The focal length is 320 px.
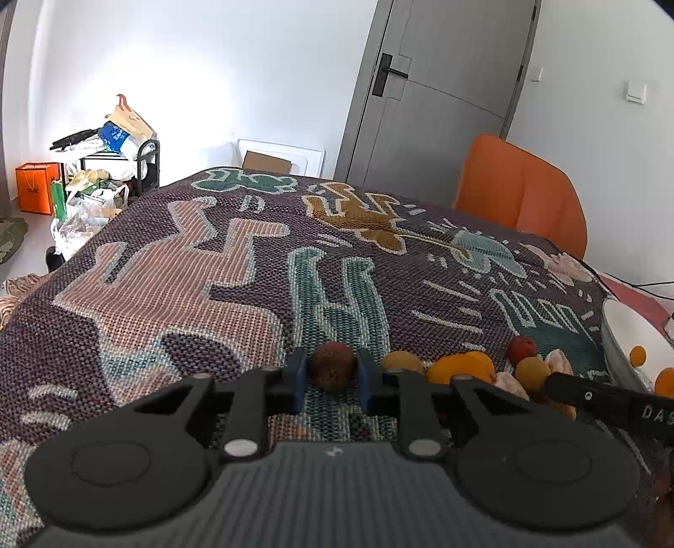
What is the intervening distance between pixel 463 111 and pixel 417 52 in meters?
0.406

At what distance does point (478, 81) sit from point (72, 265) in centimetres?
183.3

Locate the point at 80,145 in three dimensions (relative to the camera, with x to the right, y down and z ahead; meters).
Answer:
(-1.395, -0.752, 1.174)

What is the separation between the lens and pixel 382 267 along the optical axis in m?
0.267

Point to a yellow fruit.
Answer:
[400,362]

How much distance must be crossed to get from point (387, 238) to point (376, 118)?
4.541 ft

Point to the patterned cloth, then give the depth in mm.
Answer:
[210,269], 217 mm

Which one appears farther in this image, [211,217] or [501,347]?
[211,217]

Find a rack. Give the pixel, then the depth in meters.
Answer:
(157, 166), 1.481 meters

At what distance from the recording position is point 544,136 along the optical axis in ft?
3.755

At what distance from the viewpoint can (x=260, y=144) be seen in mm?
1484

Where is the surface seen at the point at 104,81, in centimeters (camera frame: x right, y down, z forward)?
(-133.6, -116.7, 116.3)

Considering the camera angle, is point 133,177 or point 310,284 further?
point 133,177

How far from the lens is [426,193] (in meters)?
1.676

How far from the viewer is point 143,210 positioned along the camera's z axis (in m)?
0.268

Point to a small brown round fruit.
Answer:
[332,368]

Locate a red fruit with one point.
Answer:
(521, 347)

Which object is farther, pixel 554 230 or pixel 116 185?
pixel 116 185

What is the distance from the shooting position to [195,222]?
0.271 meters

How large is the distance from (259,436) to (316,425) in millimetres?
82

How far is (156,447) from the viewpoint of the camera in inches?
2.11

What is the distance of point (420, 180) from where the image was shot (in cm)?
163.2
